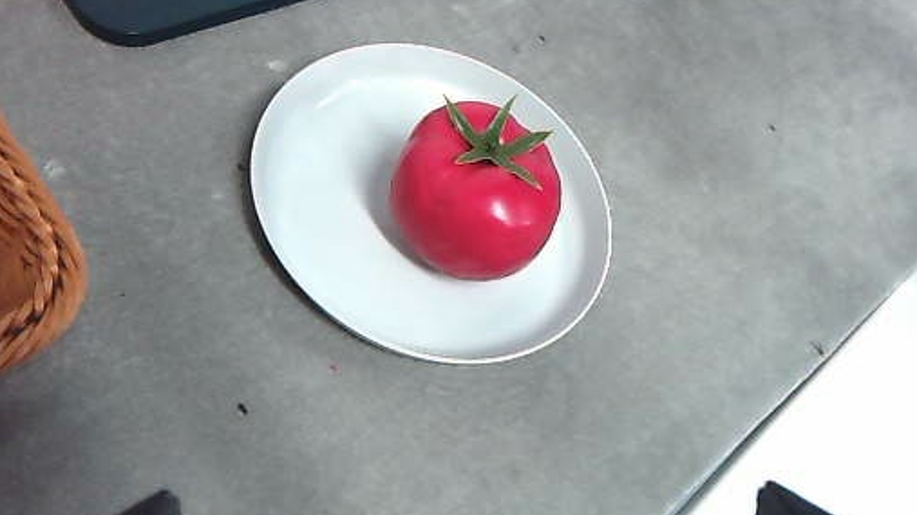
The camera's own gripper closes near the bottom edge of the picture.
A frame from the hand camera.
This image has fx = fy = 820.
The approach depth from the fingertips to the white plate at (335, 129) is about 13 inches.
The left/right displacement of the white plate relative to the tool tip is 3 inches to the left.
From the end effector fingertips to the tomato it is 10 inches.
